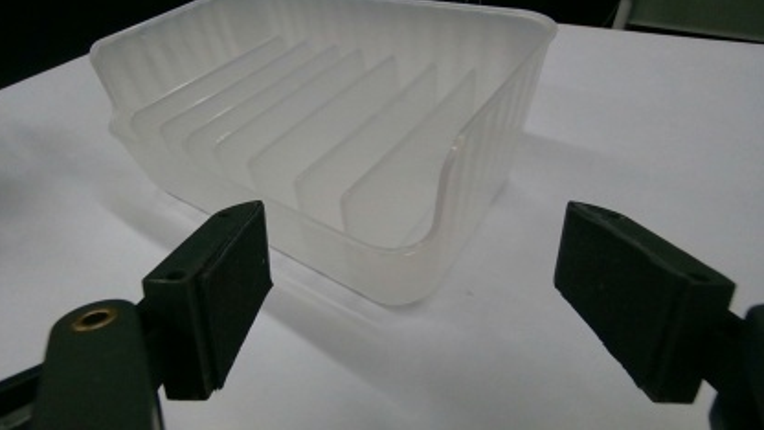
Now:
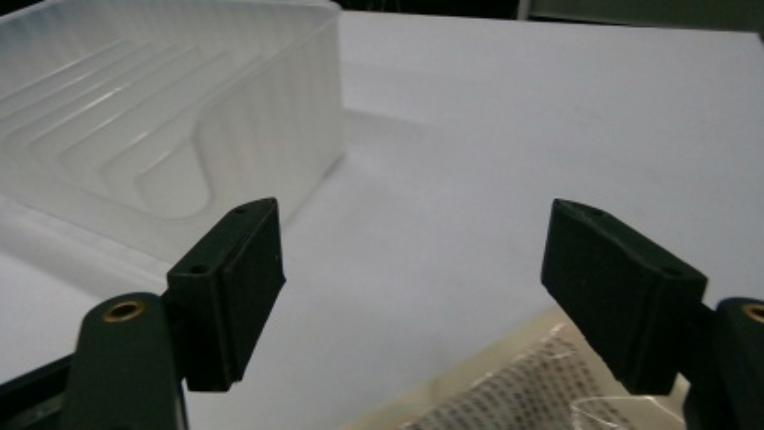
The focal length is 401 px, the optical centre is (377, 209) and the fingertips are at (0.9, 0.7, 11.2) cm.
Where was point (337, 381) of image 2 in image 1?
out of view
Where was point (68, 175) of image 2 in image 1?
[251, 180]
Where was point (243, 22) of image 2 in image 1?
[420, 29]
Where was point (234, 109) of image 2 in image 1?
[473, 137]
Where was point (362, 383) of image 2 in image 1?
out of view
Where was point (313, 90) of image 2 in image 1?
[515, 114]
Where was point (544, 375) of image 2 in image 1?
out of view
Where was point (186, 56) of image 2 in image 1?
[349, 59]
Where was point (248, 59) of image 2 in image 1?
[421, 68]
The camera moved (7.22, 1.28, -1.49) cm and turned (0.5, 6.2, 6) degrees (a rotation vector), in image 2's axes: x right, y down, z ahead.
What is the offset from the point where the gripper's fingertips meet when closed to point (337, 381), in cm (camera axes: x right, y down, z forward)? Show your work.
In image 1: out of view, so can't triangulate
Depth by eye: about 16.3 cm
Right of the camera = (x - centre x) * depth / focal length = (337 - 377) * 16.3 / 401 = -1.6 cm
Down from the camera = (y - centre y) * depth / focal length = (381 - 209) * 16.3 / 401 = 7.0 cm
From the fingertips = (right, down, depth) - fingertips = (-1.6, 7.0, 16.3) - (0.9, 0.7, 11.2) = (-2.5, 6.3, 5.1) cm
Between the fingers? no
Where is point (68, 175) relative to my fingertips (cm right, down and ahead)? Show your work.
In image 1: (251, 180)
Lens distortion: small
Corrected for the turn = (251, 180) rotated by (-0.5, -6.2, -6) degrees = (199, 199)
Shift in x = 199 - 68 = 131 px
Pixels from centre = 199 - 377 = -178 px
Depth = (focal length * move right - pixels from centre * move ahead) / shift = (401 * 7.22 - (-178) * (-1.49)) / 131 = (2895.22 - 265.22) / 131 = 2630 / 131 = 20.1 cm
Right of the camera = (x - centre x) * depth / focal length = (68 - 377) * 20.1 / 401 = -15.5 cm
Down from the camera = (y - centre y) * depth / focal length = (175 - 209) * 20.1 / 401 = -1.7 cm
From the fingertips = (right, down, depth) - fingertips = (-15.5, -1.7, 20.1) - (0.9, 0.7, 11.2) = (-16.4, -2.4, 8.9) cm
Between the fingers? no
